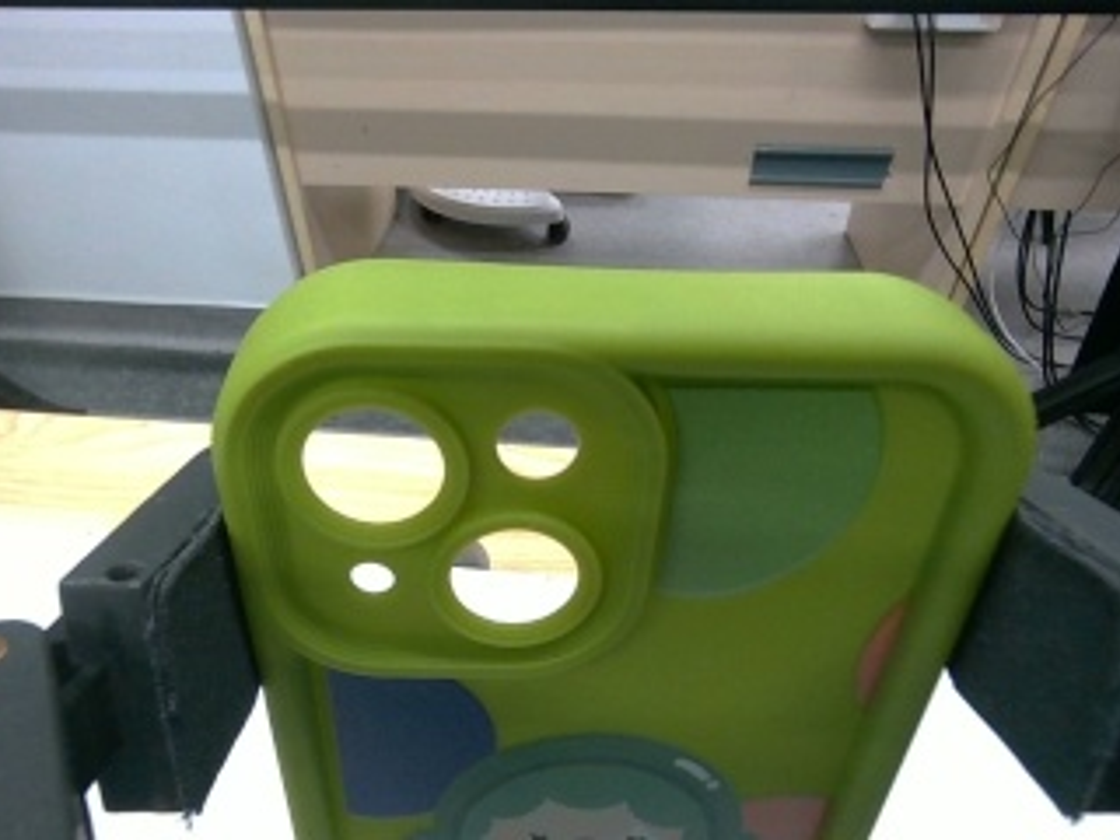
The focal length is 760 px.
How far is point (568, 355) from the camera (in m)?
0.053
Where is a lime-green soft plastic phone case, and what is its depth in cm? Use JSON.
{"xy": [789, 414], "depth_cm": 5.9}
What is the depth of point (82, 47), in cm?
122.0
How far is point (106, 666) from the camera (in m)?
0.064
